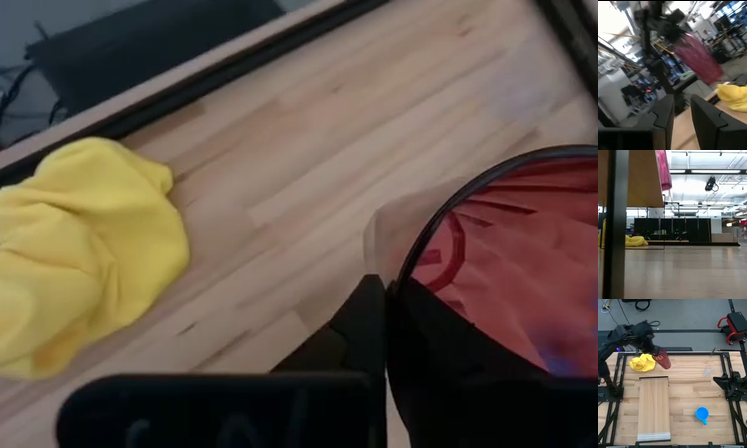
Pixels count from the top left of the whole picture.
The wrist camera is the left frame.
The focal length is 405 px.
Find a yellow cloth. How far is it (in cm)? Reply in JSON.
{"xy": [68, 254], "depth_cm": 35.2}
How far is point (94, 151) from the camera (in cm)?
35.5
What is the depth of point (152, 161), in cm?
41.4
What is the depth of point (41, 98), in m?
0.405
